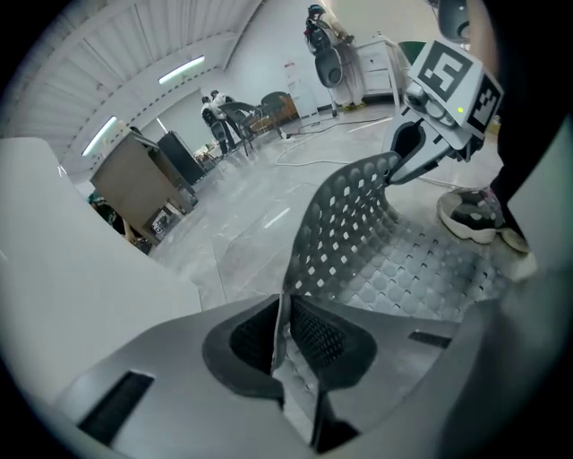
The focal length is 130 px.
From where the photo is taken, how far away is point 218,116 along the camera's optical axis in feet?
7.814

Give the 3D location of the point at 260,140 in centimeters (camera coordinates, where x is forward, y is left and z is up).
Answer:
(211.2, 44.6, 156.7)

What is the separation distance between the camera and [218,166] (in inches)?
85.90

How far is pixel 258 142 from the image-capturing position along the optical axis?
2021mm

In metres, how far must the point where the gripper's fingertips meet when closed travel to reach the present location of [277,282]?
0.168

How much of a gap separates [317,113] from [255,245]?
291.4 centimetres

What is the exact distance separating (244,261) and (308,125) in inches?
67.98

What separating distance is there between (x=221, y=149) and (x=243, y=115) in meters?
2.351

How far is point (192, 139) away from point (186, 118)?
74.6cm

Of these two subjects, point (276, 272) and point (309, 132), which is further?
point (309, 132)

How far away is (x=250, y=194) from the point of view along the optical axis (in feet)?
2.042

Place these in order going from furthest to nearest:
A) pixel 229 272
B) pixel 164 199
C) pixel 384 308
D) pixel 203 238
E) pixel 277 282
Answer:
pixel 164 199, pixel 203 238, pixel 229 272, pixel 277 282, pixel 384 308

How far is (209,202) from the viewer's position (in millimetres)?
868

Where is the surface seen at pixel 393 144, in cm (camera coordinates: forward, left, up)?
(14.8, -15.8, 12.4)

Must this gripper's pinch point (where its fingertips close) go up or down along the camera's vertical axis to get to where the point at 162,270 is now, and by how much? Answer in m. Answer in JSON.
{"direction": "down", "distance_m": 0.053}

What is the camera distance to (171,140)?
166.7 cm

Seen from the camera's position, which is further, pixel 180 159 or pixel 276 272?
pixel 180 159

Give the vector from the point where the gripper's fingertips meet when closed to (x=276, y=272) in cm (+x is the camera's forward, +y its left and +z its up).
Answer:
(17.4, 2.8, -3.9)

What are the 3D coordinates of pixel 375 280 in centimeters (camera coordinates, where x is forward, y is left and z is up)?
(18.9, -14.6, -8.3)

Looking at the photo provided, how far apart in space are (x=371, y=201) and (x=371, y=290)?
14.2cm

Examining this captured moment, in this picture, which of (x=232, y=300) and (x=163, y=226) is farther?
(x=163, y=226)

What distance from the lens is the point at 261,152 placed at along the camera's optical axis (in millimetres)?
1211

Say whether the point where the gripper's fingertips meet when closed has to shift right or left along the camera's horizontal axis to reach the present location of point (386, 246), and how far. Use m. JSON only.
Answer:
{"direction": "right", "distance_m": 0.173}

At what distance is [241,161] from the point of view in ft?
4.484

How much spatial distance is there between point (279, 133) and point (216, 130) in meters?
2.317

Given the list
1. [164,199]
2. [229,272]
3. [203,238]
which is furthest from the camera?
[164,199]

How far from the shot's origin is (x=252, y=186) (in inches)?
26.31
